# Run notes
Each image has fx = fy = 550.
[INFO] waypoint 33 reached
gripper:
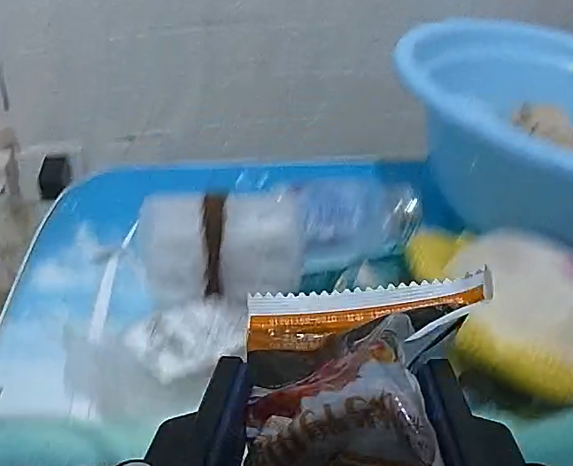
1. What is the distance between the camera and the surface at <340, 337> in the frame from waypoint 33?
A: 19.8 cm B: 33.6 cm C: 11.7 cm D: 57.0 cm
C
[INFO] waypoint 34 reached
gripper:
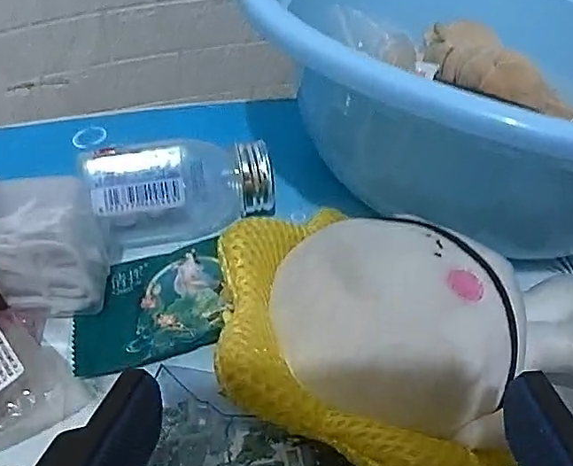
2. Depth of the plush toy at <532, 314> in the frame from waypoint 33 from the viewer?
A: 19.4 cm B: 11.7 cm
A
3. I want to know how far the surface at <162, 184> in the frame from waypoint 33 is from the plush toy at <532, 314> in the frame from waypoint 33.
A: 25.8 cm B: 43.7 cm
A
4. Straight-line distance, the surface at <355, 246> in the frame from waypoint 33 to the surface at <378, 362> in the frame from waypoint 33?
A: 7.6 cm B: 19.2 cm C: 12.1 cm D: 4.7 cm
B
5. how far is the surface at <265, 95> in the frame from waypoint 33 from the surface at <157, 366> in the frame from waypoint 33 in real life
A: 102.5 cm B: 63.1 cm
B
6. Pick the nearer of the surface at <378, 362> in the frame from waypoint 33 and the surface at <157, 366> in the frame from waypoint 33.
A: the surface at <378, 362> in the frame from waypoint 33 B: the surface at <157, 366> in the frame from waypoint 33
A
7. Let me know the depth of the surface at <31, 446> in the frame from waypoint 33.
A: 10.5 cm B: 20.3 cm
B
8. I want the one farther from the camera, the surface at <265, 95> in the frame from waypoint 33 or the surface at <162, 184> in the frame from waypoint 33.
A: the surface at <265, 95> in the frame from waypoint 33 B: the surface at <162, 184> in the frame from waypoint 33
A
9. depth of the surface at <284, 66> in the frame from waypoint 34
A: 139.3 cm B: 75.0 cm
B
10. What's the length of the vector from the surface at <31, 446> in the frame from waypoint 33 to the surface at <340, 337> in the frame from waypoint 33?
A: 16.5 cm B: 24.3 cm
A
